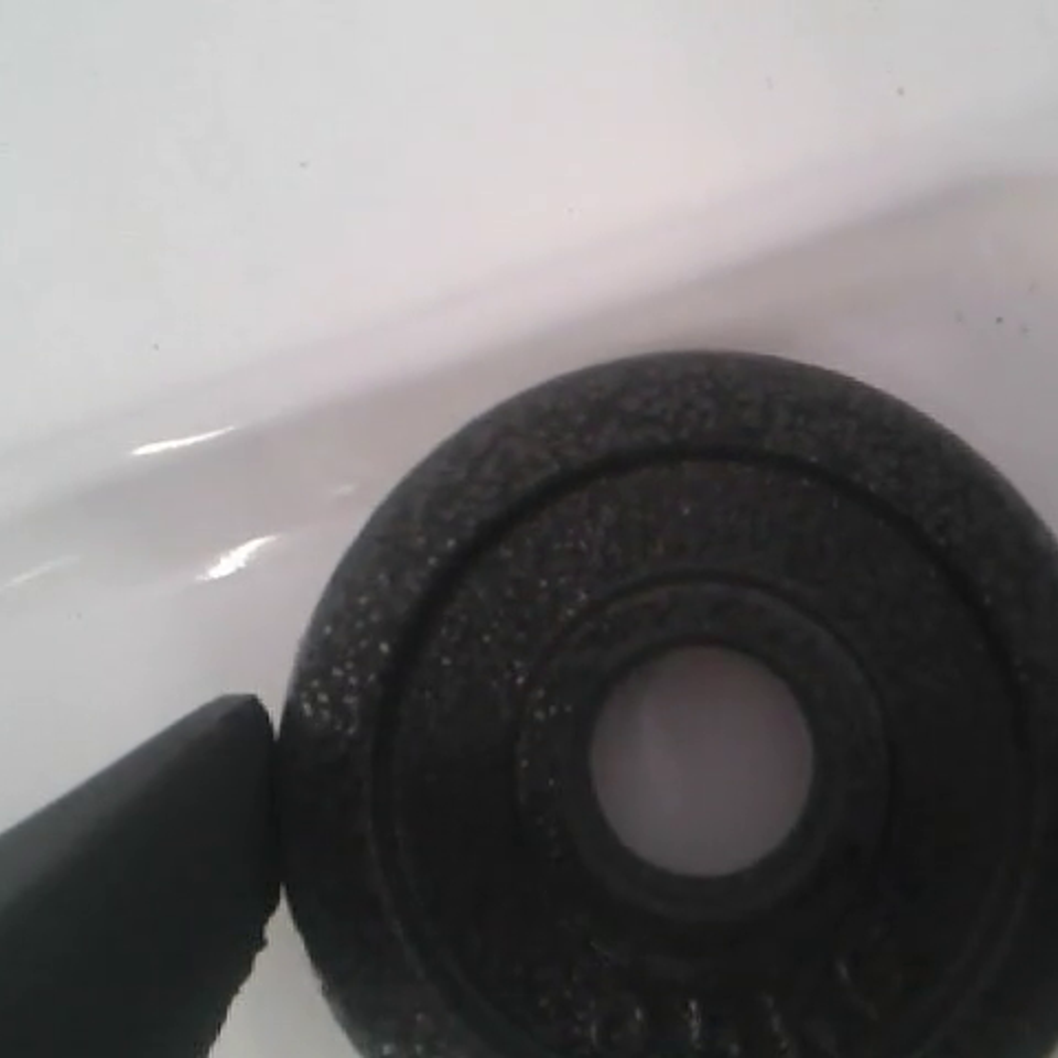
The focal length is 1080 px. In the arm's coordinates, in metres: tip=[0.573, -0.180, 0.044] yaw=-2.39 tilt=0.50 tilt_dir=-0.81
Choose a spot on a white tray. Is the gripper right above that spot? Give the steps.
White tray: pixel (1019, 289)
Spot straight below the gripper: (700, 758)
Offset right in the image ~ 0.041 m
Offset up in the image ~ 0.059 m
Image right, in the arm's axes = (cos(yaw), sin(yaw)) = (cos(-2.39), sin(-2.39)) = (-0.731, -0.683)
Image up, in the arm's axes = (-sin(yaw), cos(yaw)) = (0.683, -0.731)
Move = offset right * image right + offset up * image up = 0.041 * (-0.731, -0.683) + 0.059 * (0.683, -0.731) = (0.010, -0.071) m
Goal = tip + move = (0.573, -0.180) + (0.010, -0.071) = (0.583, -0.251) m
Distance to move = sqrt(0.010**2 + (-0.071)**2) = 0.072 m
Lined up (within 0.02 m)? 0.072 >= 0.02, so no
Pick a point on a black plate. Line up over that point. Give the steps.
Black plate: pixel (699, 728)
Spot straight below the gripper: (700, 758)
Offset right in the image ~ 0.001 m
Offset up in the image ~ 0.004 m
Image right, in the arm's axes = (cos(yaw), sin(yaw)) = (cos(-2.39), sin(-2.39)) = (-0.731, -0.683)
Image up, in the arm's axes = (-sin(yaw), cos(yaw)) = (0.683, -0.731)
Move = offset right * image right + offset up * image up = 0.001 * (-0.731, -0.683) + 0.004 * (0.683, -0.731) = (0.002, -0.004) m
Goal = tip + move = (0.573, -0.180) + (0.002, -0.004) = (0.575, -0.184) m
Distance to move = sqrt(0.002**2 + (-0.004)**2) = 0.004 m
Already lined up (within 0.02 m)? 0.004 < 0.02, so yes
